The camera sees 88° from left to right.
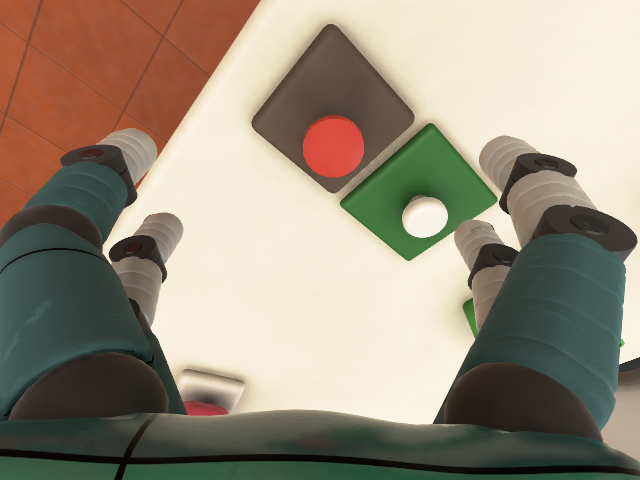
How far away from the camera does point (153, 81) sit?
1.081 metres

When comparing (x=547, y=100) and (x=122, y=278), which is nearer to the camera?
(x=122, y=278)

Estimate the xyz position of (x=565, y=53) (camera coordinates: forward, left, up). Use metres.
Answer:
(0.211, -0.157, 0.120)

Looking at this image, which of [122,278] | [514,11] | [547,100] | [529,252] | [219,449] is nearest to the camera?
[219,449]

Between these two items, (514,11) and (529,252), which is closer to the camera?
(529,252)

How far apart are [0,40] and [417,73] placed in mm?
1411

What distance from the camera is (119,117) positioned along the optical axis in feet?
3.791

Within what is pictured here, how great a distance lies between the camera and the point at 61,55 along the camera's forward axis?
103.8 cm

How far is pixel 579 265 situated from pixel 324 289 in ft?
0.972

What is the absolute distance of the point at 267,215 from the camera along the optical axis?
292mm

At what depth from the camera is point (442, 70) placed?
0.218 m

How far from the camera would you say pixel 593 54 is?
0.693 ft

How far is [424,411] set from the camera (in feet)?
1.697

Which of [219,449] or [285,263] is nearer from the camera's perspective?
[219,449]

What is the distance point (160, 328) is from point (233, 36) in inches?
37.19

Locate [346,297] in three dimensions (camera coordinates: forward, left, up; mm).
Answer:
(357, -29, -62)

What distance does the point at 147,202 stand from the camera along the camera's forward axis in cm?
28.6

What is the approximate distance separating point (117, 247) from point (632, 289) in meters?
0.459

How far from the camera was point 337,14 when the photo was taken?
0.200m

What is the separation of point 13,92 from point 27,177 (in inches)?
13.52

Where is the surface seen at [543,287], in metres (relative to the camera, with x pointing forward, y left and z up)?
(0.057, -0.039, -0.008)

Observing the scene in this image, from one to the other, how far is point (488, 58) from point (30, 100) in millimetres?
1471

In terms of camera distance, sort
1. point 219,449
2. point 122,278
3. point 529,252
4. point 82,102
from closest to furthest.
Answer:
1. point 219,449
2. point 529,252
3. point 122,278
4. point 82,102
